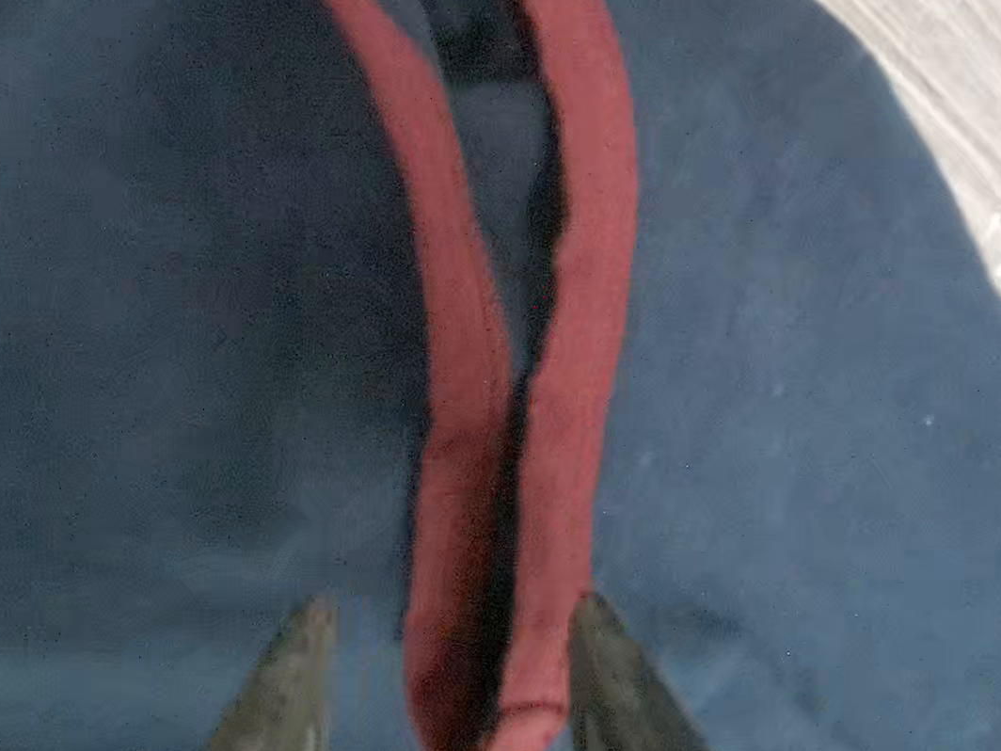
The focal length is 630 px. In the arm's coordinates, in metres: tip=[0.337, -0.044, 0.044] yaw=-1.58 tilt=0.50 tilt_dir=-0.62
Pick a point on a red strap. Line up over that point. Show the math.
Red strap: pixel (496, 323)
Where the gripper would land: (387, 556)
Offset right in the image ≈ 0.021 m
Offset up in the image ≈ 0.042 m
Image right, in the arm's axes = (cos(yaw), sin(yaw)) = (cos(-1.58), sin(-1.58)) = (-0.009, -1.000)
Image up, in the arm's axes = (-sin(yaw), cos(yaw)) = (1.000, -0.009)
Move = offset right × image right + offset up × image up = 0.021 × (-0.009, -1.000) + 0.042 × (1.000, -0.009) = (0.042, -0.021) m
Goal = tip + move = (0.337, -0.044) + (0.042, -0.021) = (0.379, -0.065) m
Distance to move = √(0.042² + (-0.021)²) = 0.047 m
Lined up already (within 0.02 m)? 0.047 ≥ 0.02, so no
